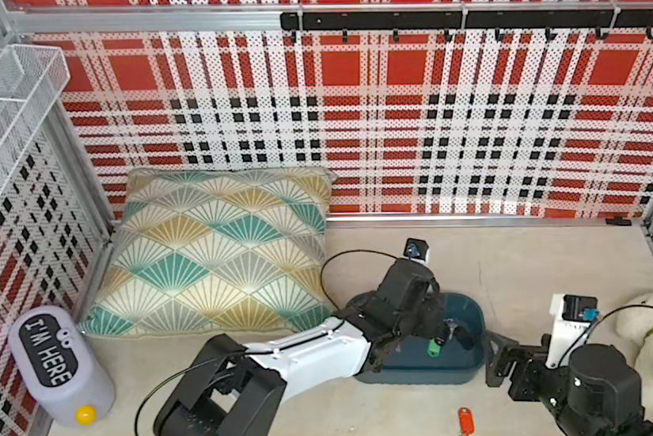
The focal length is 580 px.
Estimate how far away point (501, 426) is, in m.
0.957
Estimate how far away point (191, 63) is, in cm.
100.1
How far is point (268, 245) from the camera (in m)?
0.990
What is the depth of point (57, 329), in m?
0.935
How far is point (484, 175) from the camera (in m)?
1.230
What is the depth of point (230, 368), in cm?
58.9
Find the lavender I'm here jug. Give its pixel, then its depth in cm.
(68, 380), 87.6 cm
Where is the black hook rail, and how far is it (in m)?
(601, 20), 0.901 m
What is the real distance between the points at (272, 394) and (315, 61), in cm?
67.1
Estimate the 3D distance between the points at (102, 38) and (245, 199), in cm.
34.6
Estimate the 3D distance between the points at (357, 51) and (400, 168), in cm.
28.8
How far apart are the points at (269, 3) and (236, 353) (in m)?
0.620
